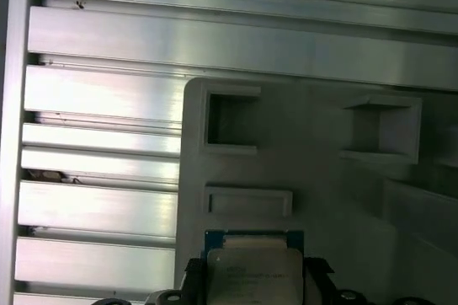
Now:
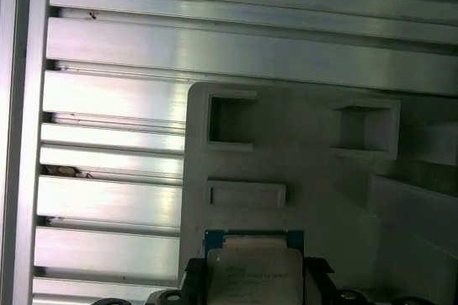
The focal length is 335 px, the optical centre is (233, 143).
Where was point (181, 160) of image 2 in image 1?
[177, 164]
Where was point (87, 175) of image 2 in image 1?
[75, 180]
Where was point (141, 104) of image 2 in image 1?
[134, 103]
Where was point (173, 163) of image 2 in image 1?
[171, 167]
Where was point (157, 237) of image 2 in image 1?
[152, 248]
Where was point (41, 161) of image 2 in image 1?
[23, 165]
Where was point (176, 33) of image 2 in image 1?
[171, 24]
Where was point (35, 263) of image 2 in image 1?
[16, 277]
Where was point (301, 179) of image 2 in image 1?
[309, 185]
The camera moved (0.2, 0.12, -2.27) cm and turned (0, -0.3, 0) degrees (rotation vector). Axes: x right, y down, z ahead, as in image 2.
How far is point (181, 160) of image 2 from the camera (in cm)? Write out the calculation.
In image 1: (177, 164)
Lens distortion: small
Corrected for the turn = (177, 164) rotated by (0, 0.3, 0) degrees = (179, 164)
Parallax in y = 164 - 160 = 4 px, too small to triangulate
Depth by eye: about 25.4 cm
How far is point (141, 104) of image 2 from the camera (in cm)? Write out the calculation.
In image 1: (134, 103)
Lens distortion: small
Corrected for the turn = (134, 103) rotated by (0, 0.3, 0) degrees = (136, 103)
Parallax in x = 136 - 141 = -5 px, too small to triangulate
Depth by eye: about 25.2 cm
